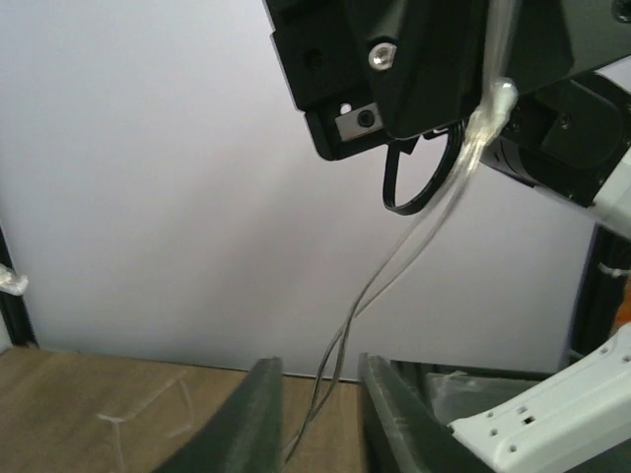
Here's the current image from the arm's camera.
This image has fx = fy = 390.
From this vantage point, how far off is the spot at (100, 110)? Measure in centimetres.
about 59.7 centimetres

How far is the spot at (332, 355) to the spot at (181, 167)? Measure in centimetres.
about 40.7 centimetres

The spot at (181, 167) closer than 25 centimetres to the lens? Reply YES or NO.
NO

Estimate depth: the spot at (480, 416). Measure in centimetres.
about 33.8 centimetres

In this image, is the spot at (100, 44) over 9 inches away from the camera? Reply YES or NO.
YES

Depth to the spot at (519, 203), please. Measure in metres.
about 0.552 metres

